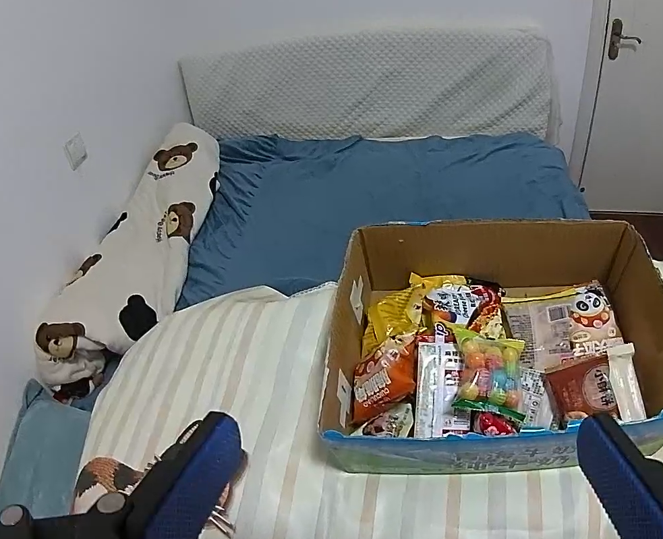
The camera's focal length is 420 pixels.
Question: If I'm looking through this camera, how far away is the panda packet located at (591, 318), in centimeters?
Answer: 37.6 centimeters

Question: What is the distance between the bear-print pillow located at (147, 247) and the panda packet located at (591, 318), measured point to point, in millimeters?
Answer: 1056 millimeters

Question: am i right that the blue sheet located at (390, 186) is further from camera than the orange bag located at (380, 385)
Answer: Yes

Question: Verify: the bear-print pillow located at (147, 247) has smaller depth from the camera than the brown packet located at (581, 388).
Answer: No

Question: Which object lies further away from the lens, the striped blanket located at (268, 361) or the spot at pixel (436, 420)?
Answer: The striped blanket located at (268, 361)

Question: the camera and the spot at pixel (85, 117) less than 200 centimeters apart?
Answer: Yes

